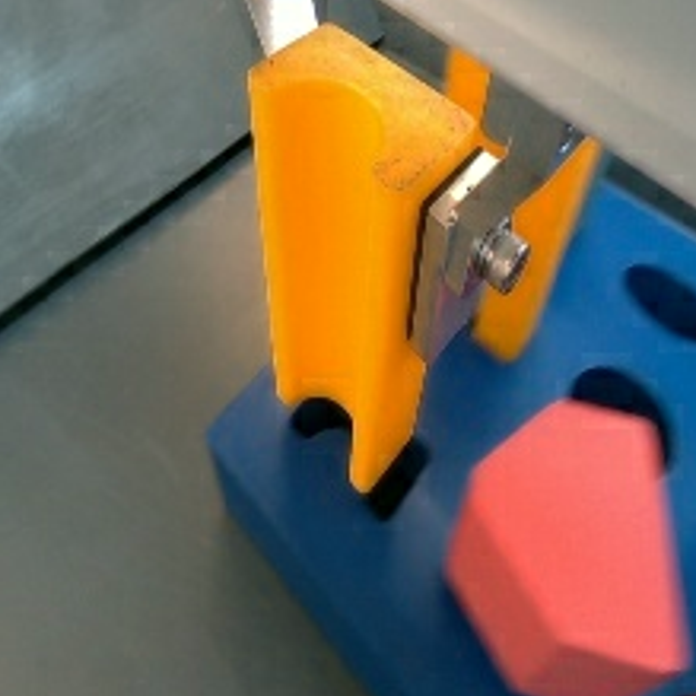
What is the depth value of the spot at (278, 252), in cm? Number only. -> 14.8
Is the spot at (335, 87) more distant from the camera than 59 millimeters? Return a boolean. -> true
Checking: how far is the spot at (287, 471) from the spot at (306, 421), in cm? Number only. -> 2.5
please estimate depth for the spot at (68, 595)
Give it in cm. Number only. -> 21.3
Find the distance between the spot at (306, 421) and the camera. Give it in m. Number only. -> 0.209
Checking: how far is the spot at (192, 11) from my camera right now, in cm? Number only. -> 34.7
